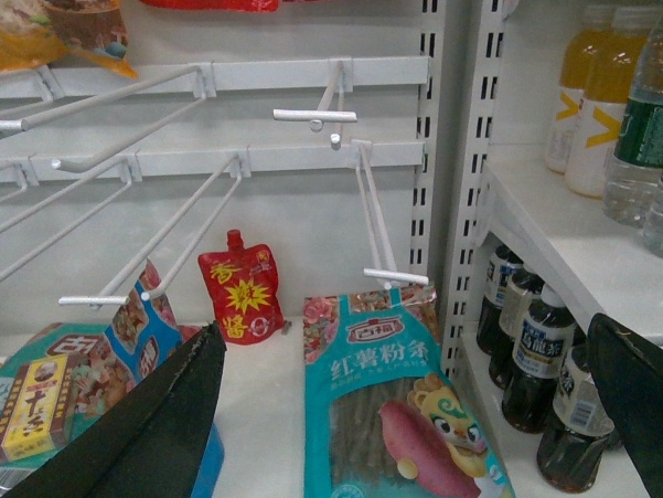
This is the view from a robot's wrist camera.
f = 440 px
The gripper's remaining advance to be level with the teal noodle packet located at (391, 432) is 21.5 cm.
